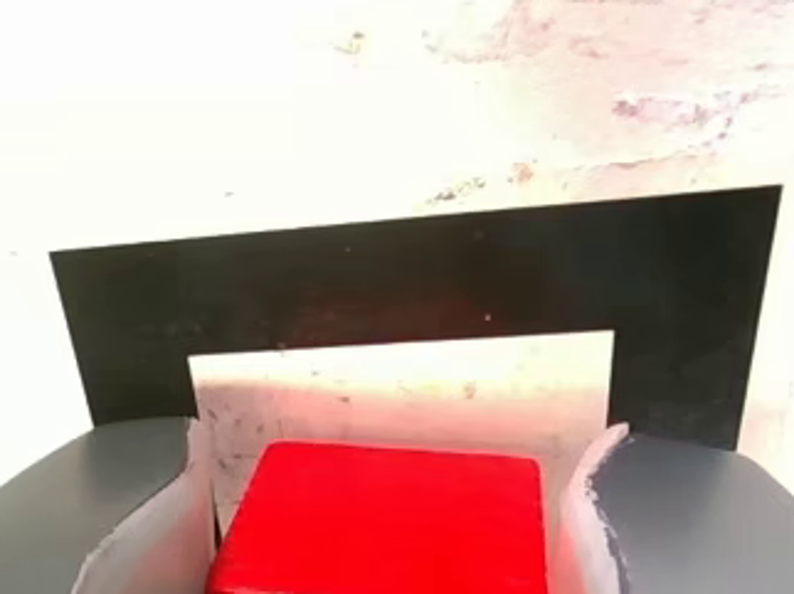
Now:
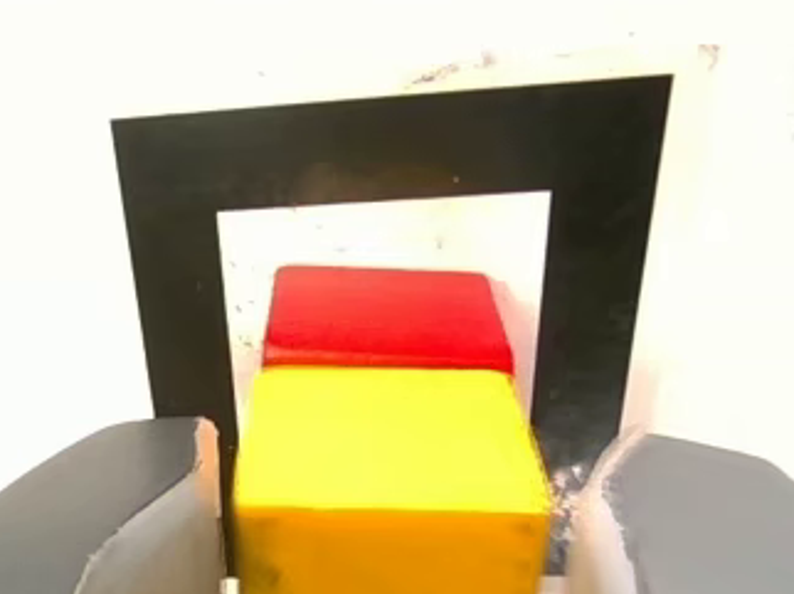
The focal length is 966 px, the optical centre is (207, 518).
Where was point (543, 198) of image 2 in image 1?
[604, 339]
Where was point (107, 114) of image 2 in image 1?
[50, 247]
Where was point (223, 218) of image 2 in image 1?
[196, 363]
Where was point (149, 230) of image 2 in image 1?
[108, 376]
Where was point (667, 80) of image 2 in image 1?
[772, 191]
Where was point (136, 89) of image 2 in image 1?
[78, 216]
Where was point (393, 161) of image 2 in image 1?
[405, 296]
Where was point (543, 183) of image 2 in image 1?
[602, 321]
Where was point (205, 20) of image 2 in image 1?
[156, 133]
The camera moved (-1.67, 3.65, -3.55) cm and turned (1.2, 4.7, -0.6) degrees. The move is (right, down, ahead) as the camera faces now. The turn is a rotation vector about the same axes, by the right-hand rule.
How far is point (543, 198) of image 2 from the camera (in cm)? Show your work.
Same point in image 1: (604, 339)
Lens distortion: small
Without the rotation = (604, 339) rotated by (-1.2, -4.7, 0.6) degrees = (515, 368)
Parallax in y = 368 - 198 = 170 px
Pixels from centre = 368 - 518 = -150 px
Depth = (focal length * move down - pixels from centre * move ahead) / parallax = (966 * 3.65 - (-150) * (-3.55)) / 170 = (3525.9 - 532.5) / 170 = 2993.4 / 170 = 17.6 cm
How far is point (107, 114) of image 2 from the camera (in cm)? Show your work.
Same point in image 1: (50, 247)
Lens distortion: small
Without the rotation = (50, 247) rotated by (-1.2, -4.7, 0.6) degrees = (-29, 262)
Parallax in y = 262 - 114 = 148 px
Pixels from centre = 262 - 518 = -256 px
Depth = (focal length * move down - pixels from centre * move ahead) / parallax = (966 * 3.65 - (-256) * (-3.55)) / 148 = (3525.9 - 908.8) / 148 = 2617.1 / 148 = 17.7 cm
